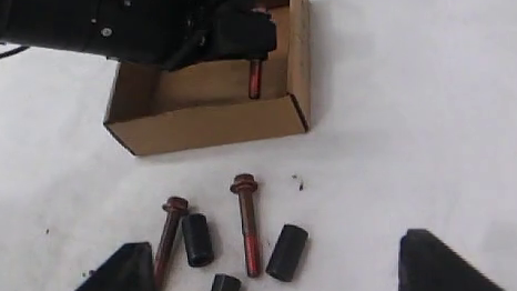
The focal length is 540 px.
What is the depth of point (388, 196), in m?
0.358
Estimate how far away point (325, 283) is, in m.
0.337
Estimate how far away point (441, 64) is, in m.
0.405
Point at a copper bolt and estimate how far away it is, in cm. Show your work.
Pixel: (245, 184)
Edge pixels: (244, 174), (248, 274)
Size in pixels = √((248 - 244)² + (274 - 174)²) = 100 px
Actual size ≈ 6.8 cm
Distance = focal length · actual size / size in pixels = 540 · 6.8 / 100 = 36.7 cm
